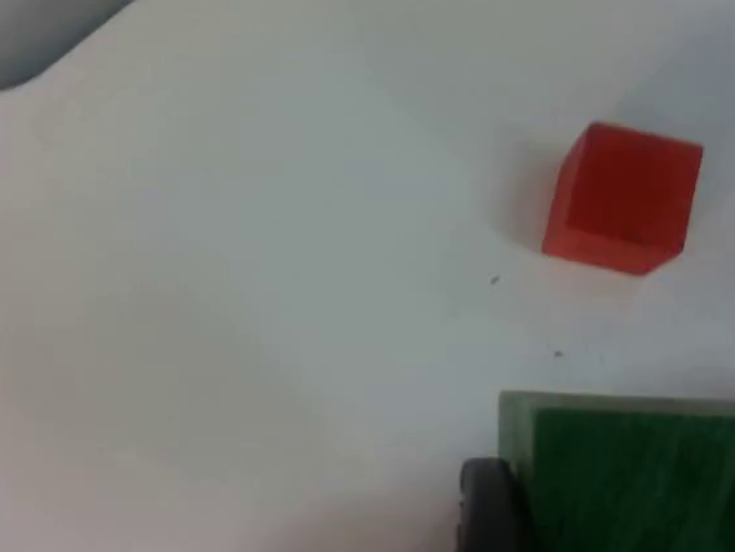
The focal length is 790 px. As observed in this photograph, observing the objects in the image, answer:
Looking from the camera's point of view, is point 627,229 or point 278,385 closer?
point 627,229

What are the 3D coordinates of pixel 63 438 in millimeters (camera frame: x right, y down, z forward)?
(-138, 74, 361)

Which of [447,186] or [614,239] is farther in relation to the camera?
[447,186]

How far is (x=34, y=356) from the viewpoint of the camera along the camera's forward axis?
36.9cm

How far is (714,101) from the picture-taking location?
38.7 cm

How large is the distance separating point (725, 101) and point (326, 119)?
193mm

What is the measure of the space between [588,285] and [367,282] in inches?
4.05

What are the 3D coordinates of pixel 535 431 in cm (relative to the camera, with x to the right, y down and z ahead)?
(2.2, 2.1, 10.5)

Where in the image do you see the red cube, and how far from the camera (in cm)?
(623,201), 32.6 cm

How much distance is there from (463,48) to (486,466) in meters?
0.318

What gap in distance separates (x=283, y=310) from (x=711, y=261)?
20.0 centimetres

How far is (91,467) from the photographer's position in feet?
1.173

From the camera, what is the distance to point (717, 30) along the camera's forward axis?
1.295ft

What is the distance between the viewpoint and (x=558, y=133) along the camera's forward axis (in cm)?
38.5

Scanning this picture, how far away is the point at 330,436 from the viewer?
0.358 meters

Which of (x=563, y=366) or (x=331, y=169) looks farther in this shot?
(x=331, y=169)

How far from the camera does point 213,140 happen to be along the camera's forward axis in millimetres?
390

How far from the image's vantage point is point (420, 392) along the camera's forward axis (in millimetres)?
361
